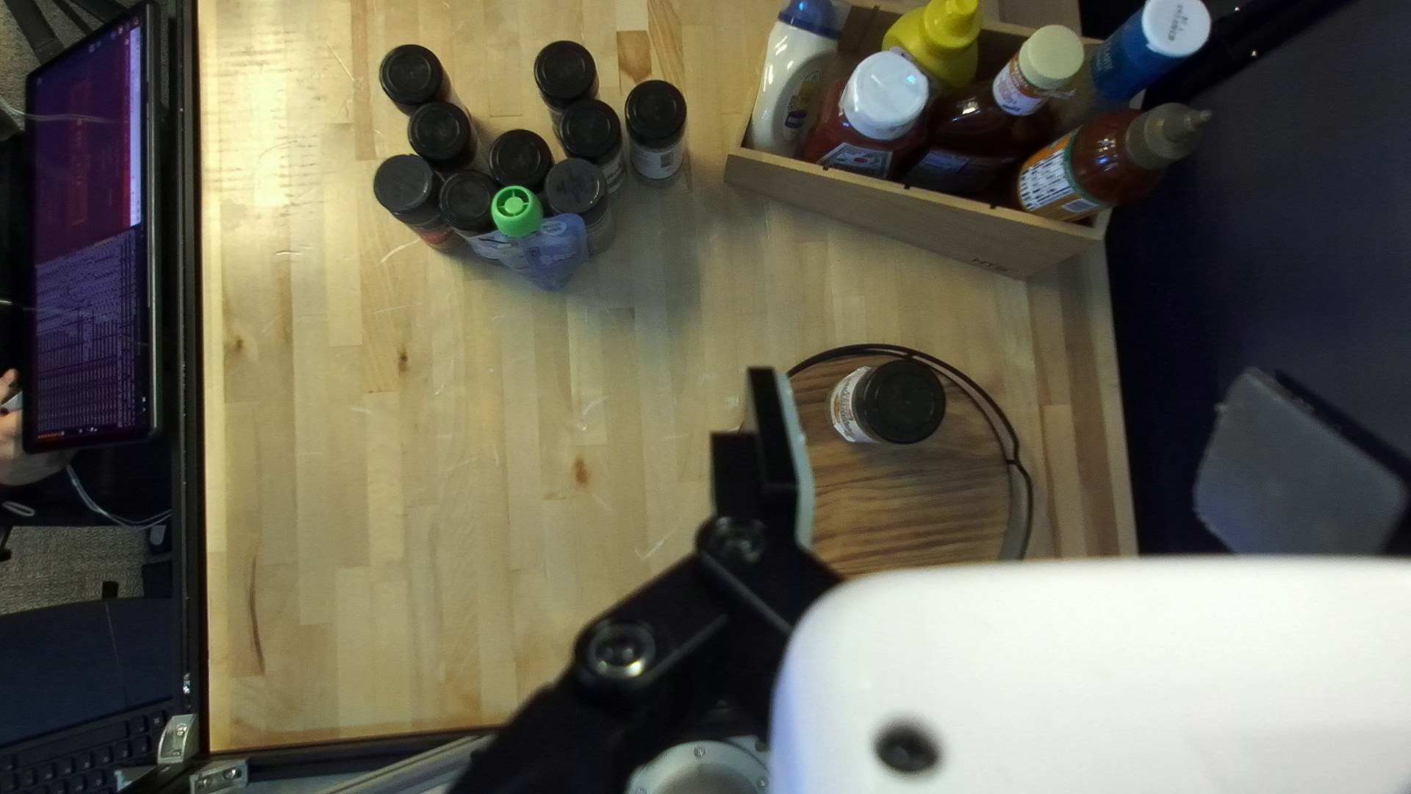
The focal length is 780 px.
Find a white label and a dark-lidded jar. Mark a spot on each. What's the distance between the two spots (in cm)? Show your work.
White label: pixel (849, 158), depth ≈ 57.2 cm
Dark-lidded jar: pixel (414, 76), depth ≈ 55.0 cm
Gap across the image ≈ 31.8 cm
Depth gap = 57.2 − 55.0 = 2.2 cm
Straight-line distance = √(gap across the image² + depth gap²) = √(31.8² + 2.2²) = 31.9 cm
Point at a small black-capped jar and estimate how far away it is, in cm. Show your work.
Location: (438, 128)
Edges: (414, 112), (473, 158)
Span in pixels = √((473 − 414)² + (158 − 112)²) = 75 px
Physical span ≈ 5.1 cm
Depth = focal length × physical span ÷ span in pixels = 780 × 5.1 ÷ 75 = 53.0 cm
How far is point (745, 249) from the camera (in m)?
0.657
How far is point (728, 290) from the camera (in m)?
0.653
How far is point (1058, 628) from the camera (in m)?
0.073
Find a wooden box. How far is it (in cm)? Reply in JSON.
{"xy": [977, 232], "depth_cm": 58.9}
